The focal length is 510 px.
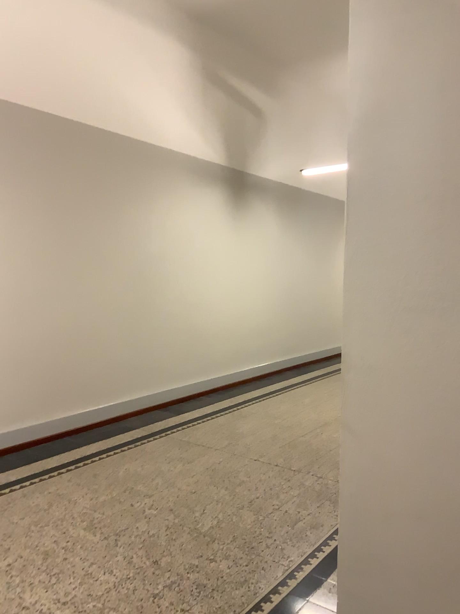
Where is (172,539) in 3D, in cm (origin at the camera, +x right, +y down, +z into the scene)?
(-33, 138, 294)

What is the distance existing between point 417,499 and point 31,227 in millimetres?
4014

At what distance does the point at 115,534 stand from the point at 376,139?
8.59 ft

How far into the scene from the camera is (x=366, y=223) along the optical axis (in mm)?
1497

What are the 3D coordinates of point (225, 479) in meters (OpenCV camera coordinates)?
(-0.03, 1.33, 3.80)

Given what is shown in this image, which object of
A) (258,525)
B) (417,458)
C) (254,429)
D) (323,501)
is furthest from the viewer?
(254,429)

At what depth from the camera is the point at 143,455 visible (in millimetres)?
4262

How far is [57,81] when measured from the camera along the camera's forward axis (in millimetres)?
4711

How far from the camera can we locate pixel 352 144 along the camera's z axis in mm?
1533

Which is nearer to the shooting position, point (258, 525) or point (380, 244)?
point (380, 244)

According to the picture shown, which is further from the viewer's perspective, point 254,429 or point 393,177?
point 254,429

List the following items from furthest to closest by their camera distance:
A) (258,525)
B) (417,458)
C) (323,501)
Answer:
(323,501)
(258,525)
(417,458)

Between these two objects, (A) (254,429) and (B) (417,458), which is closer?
(B) (417,458)

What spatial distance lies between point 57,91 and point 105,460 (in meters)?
3.33

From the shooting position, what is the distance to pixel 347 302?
60.9 inches

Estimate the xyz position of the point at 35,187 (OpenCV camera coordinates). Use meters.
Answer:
(-1.72, -1.01, 4.55)

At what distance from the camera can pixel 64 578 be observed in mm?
2570

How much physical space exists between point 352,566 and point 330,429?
138 inches

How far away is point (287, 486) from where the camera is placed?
3.69 meters

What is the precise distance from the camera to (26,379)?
4.52 m

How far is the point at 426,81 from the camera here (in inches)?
54.1

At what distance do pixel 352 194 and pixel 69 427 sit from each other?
412cm

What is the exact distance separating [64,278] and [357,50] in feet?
12.8
